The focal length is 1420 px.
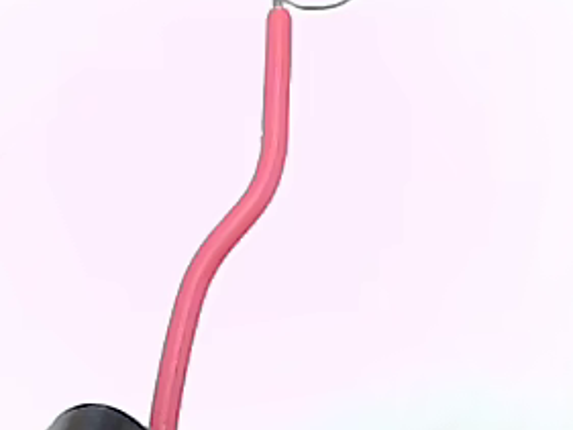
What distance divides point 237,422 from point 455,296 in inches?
1.74

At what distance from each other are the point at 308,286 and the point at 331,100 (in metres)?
0.04

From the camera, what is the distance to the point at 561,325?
24.3cm

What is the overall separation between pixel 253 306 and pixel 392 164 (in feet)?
0.12

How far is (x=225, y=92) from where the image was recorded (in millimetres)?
266

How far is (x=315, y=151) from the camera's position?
26.0 cm

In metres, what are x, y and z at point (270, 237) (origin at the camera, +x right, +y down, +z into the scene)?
(-0.003, 0.004, 0.254)

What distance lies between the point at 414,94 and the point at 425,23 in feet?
0.05

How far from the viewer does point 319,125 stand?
0.26 m

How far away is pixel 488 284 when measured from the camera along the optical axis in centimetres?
24.7

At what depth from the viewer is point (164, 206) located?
25.7 cm

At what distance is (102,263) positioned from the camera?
0.25 m

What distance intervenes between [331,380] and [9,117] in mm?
81

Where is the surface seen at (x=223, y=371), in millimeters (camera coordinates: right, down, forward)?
(-11, 27, 244)

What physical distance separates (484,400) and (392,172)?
0.152 feet

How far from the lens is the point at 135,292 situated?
251 mm

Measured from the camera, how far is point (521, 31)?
0.878 ft

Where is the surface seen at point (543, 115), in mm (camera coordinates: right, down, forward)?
(48, -19, 260)
